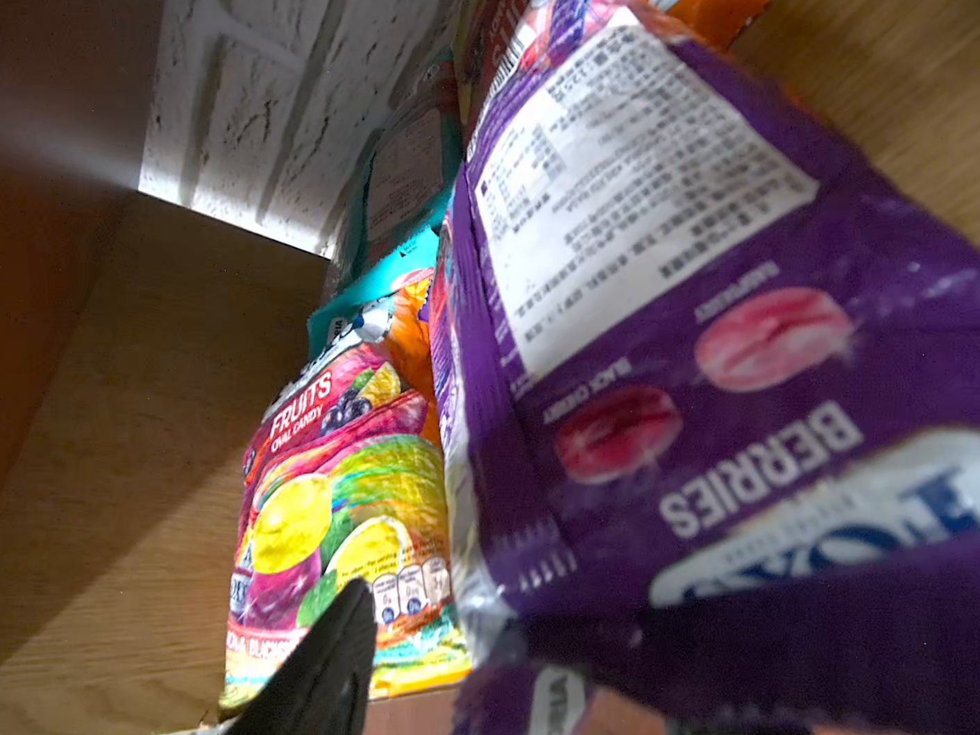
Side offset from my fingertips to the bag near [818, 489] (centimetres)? right by 3.4 centimetres
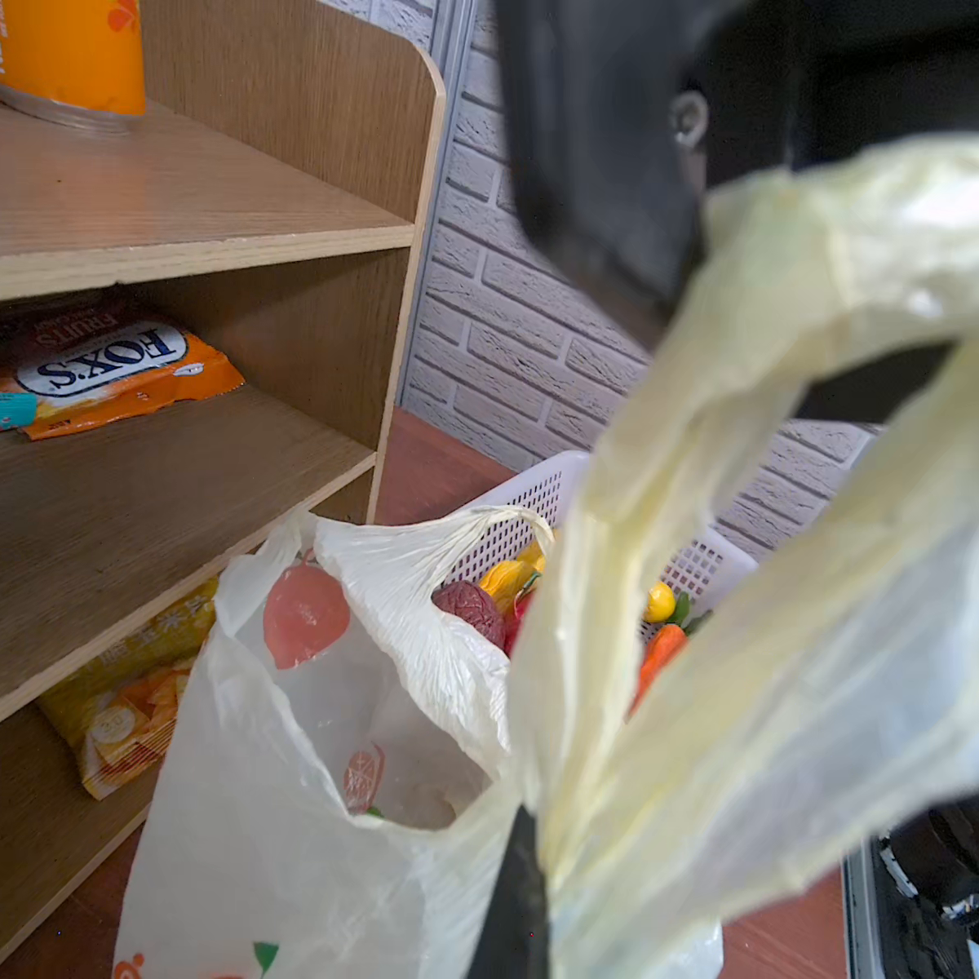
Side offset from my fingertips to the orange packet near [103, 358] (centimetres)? left by 27.8 centimetres
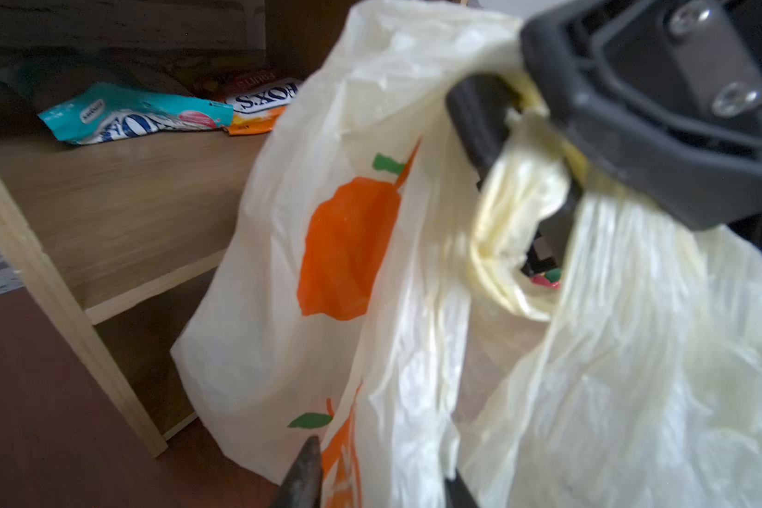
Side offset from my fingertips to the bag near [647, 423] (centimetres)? right by 6.5 centimetres
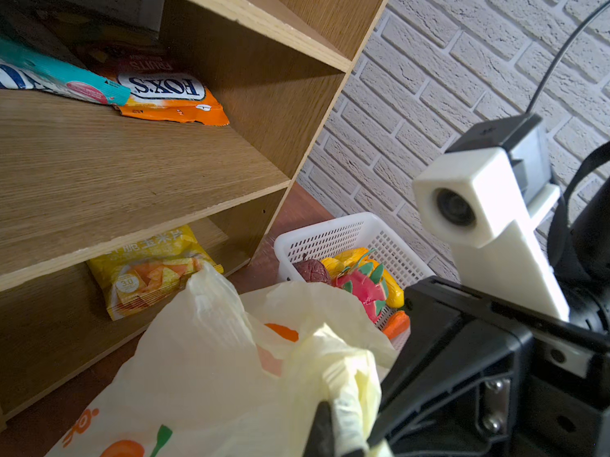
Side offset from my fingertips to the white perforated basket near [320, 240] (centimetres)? left by 1.8 centimetres
